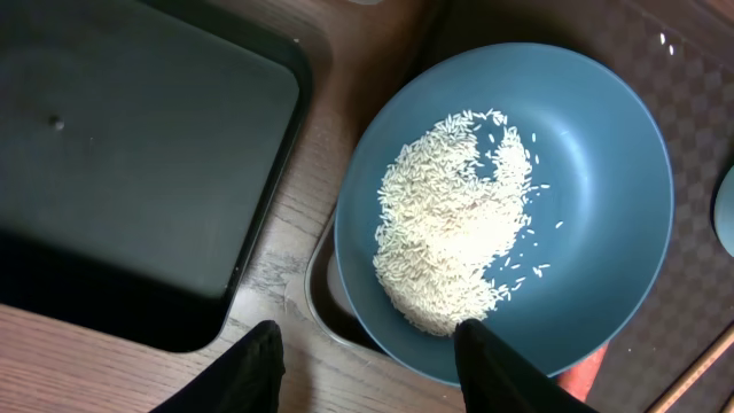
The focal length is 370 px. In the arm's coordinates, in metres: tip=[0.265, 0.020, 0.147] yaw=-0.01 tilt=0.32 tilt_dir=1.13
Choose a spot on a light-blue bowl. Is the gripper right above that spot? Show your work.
Light-blue bowl: pixel (567, 102)
Where the gripper would land: (341, 237)
Error right in the image ≈ 0.138 m
Error up in the image ≈ 0.075 m
Image right, in the arm's axes = (cos(yaw), sin(yaw)) = (cos(-0.01), sin(-0.01)) = (1.000, -0.010)
Image up, in the arm's axes = (-sin(yaw), cos(yaw)) = (0.010, 1.000)
Move = error right × image right + error up × image up = 0.138 × (1.000, -0.010) + 0.075 × (0.010, 1.000) = (0.139, 0.074) m
New position = tip + move = (0.265, 0.020) + (0.139, 0.074) = (0.404, 0.094) m
Distance to move = √(0.139² + 0.074²) = 0.157 m
Lined up (within 0.02 m)? 0.157 ≥ 0.02, so no
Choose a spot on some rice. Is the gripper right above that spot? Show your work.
Rice: pixel (454, 218)
Where the gripper would land: (341, 237)
Error right in the image ≈ 0.077 m
Error up in the image ≈ 0.002 m
Image right, in the arm's axes = (cos(yaw), sin(yaw)) = (cos(-0.01), sin(-0.01)) = (1.000, -0.010)
Image up, in the arm's axes = (-sin(yaw), cos(yaw)) = (0.010, 1.000)
Move = error right × image right + error up × image up = 0.077 × (1.000, -0.010) + 0.002 × (0.010, 1.000) = (0.077, 0.001) m
New position = tip + move = (0.265, 0.020) + (0.077, 0.001) = (0.342, 0.021) m
Distance to move = √(0.077² + 0.001²) = 0.077 m
Lined up (within 0.02 m)? 0.077 ≥ 0.02, so no
